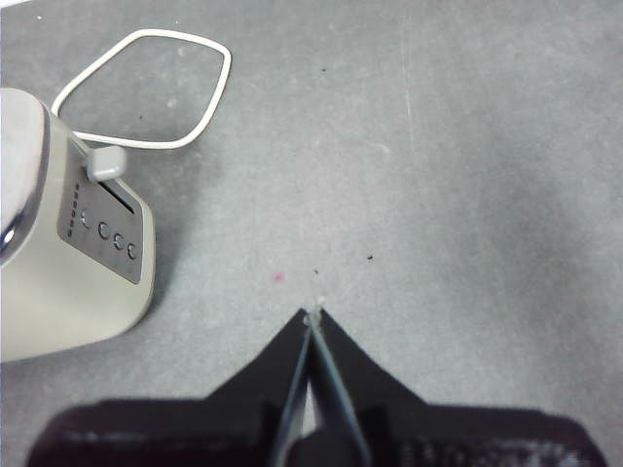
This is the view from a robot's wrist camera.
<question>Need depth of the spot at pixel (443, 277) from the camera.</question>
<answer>39 cm</answer>
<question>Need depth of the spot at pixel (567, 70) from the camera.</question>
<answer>46 cm</answer>
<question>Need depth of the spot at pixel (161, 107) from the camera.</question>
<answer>52 cm</answer>
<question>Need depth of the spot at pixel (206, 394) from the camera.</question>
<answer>38 cm</answer>
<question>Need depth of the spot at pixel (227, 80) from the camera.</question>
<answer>53 cm</answer>
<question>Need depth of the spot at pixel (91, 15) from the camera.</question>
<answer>62 cm</answer>
